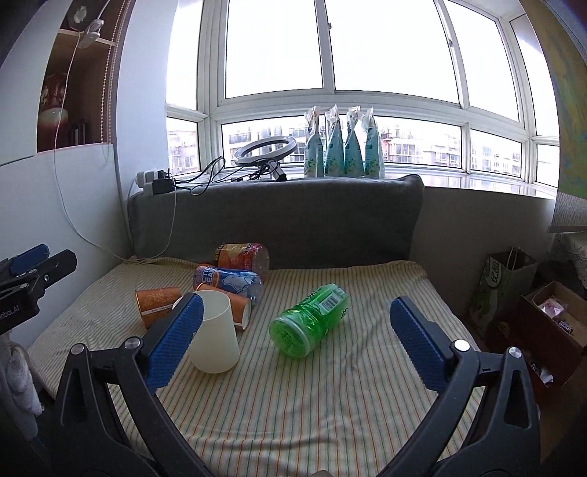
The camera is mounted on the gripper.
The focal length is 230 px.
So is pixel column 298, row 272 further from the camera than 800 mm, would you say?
No

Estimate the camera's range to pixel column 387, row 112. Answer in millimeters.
Approximately 1047 mm

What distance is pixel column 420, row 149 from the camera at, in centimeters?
Approximately 112.7 cm

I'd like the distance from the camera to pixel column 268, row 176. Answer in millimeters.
Approximately 592 mm

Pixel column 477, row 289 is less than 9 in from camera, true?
No

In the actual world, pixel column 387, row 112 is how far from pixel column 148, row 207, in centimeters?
Approximately 121.2 cm

